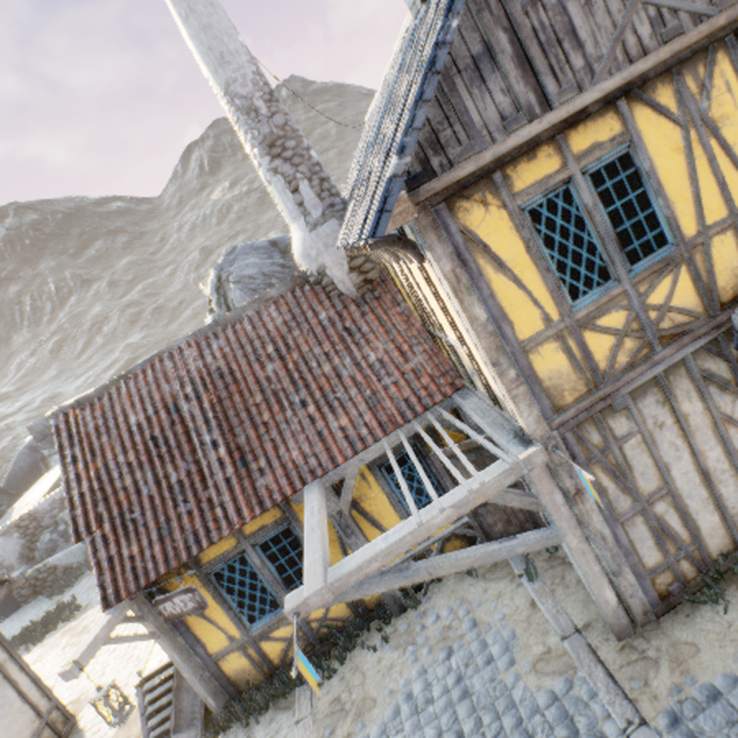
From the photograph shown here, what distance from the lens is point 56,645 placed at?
653 inches

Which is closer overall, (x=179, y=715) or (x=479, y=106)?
(x=479, y=106)

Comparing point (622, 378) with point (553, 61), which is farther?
point (622, 378)

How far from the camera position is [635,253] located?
5.63 meters

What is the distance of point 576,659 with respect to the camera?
6835 mm

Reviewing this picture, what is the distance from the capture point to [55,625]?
17684 millimetres

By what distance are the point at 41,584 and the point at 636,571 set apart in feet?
74.4

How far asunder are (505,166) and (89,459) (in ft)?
28.1

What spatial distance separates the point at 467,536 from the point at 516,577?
1.21 m

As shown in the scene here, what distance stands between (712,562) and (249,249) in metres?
16.3

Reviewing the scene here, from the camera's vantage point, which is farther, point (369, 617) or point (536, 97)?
point (369, 617)

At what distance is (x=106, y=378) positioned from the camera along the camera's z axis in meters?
53.9

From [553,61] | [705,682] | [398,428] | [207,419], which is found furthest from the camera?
[207,419]

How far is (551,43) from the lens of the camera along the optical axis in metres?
4.82

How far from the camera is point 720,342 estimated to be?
6001mm

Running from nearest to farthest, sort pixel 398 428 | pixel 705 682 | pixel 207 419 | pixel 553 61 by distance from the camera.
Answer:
pixel 553 61 → pixel 705 682 → pixel 398 428 → pixel 207 419

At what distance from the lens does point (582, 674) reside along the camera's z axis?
6.64 m

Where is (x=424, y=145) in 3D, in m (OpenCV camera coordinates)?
(0.55, -2.17, 4.89)

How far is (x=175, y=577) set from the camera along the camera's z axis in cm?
910

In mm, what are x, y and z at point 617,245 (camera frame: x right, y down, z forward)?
(2760, -1379, 5586)

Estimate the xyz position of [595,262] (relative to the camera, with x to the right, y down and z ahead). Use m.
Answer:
(2.52, -1.19, 5.60)

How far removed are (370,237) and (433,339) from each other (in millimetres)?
4739

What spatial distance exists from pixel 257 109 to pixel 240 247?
981cm
